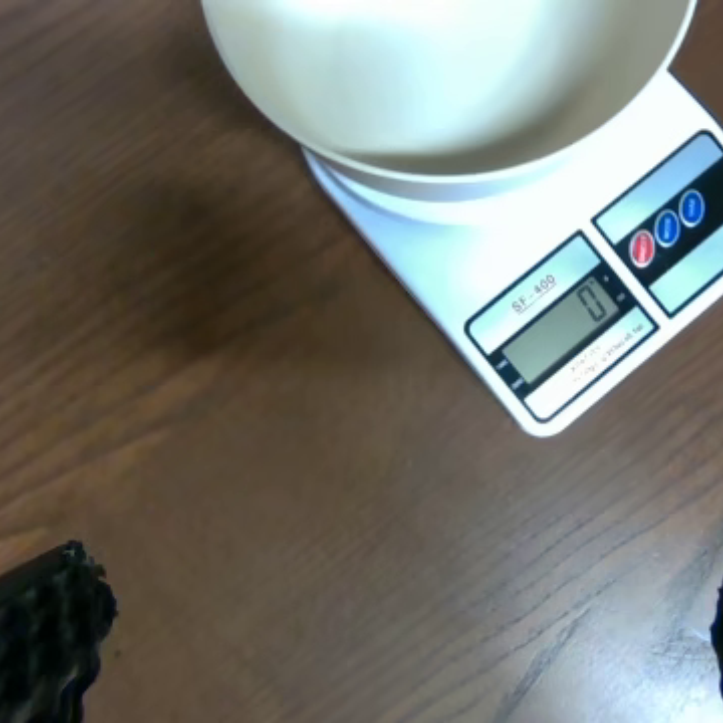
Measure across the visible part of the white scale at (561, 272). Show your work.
Actual size ≈ 15.3 cm
Edges: (420, 303), (681, 86)
Size in pixels = √((681 − 420)² + (303 − 86)²) = 339 px
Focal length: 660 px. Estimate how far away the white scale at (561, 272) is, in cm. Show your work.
Distance from the camera = focal length × actual size ÷ size in pixels = 660 × 15.3 ÷ 339 = 29.8 cm
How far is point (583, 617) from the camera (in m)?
0.285
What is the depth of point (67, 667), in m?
0.089
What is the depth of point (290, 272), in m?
0.311
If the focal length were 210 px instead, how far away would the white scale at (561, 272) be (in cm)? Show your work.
Distance from the camera = focal length × actual size ÷ size in pixels = 210 × 15.3 ÷ 339 = 9.5 cm
